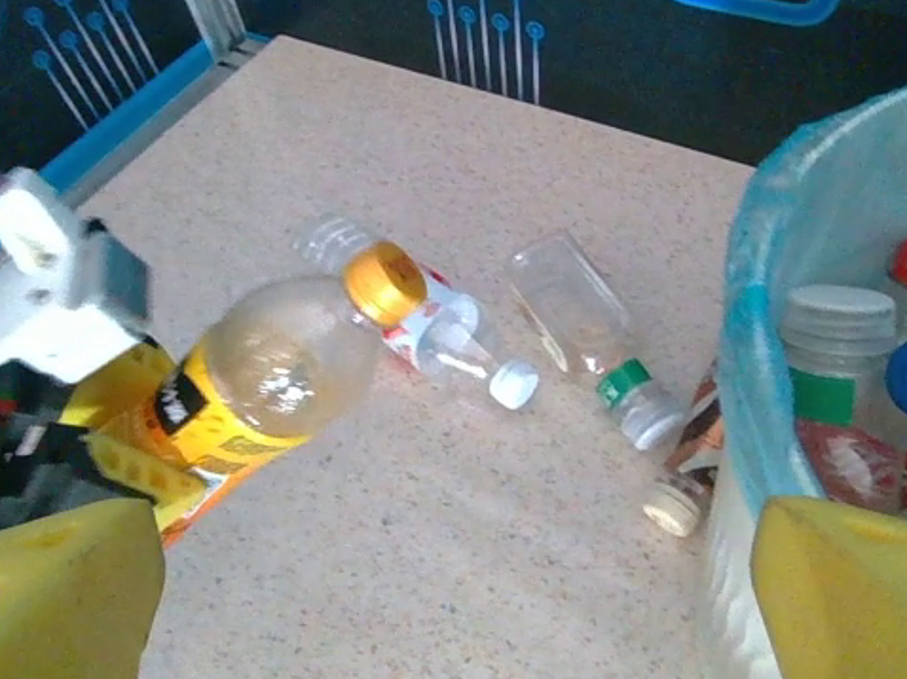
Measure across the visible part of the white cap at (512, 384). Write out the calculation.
Actual size ≈ 3.2 cm
Edges: (498, 400), (531, 366)
Apparent size = sqrt((531 - 498)^2 + (400 - 366)^2) = 47 px
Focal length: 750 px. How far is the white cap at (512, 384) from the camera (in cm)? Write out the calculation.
Distance from the camera = focal length * actual size / apparent size = 750 * 3.2 / 47 = 51.1 cm
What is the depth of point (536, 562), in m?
0.464
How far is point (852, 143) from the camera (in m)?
0.257
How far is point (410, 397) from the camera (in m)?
0.551
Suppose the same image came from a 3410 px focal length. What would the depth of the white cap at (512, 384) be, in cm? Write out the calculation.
Distance from the camera = focal length * actual size / apparent size = 3410 * 3.2 / 47 = 232.2 cm
